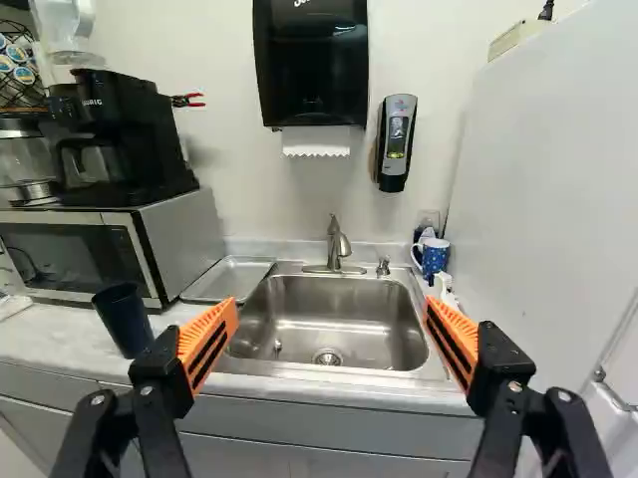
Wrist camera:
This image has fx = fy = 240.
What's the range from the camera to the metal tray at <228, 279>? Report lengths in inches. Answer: 35.8 inches
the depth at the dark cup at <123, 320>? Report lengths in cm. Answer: 51.8 centimetres
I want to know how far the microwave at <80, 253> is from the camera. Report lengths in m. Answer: 0.645 metres
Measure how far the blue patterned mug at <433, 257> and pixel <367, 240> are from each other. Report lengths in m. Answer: 0.279 metres
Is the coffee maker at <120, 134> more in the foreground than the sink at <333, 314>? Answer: Yes
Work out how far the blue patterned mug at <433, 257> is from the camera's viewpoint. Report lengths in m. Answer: 0.819 metres
